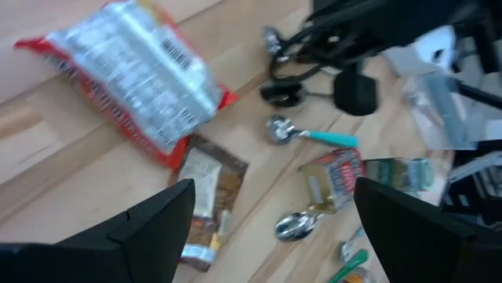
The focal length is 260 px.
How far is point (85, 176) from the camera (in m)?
0.207
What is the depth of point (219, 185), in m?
0.268
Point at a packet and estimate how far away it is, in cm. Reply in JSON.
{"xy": [124, 56], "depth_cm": 19.1}
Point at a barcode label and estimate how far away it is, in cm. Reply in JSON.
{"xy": [180, 57], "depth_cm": 23.0}
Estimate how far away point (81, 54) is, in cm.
17.6
